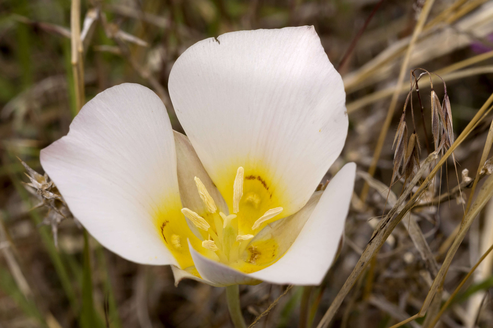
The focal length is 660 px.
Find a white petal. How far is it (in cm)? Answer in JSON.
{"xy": [262, 110], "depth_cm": 11.6}
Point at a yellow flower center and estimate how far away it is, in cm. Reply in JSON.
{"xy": [228, 227], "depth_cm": 12.0}
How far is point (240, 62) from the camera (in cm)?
11.3
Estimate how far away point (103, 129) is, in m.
0.106
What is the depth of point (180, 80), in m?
0.114
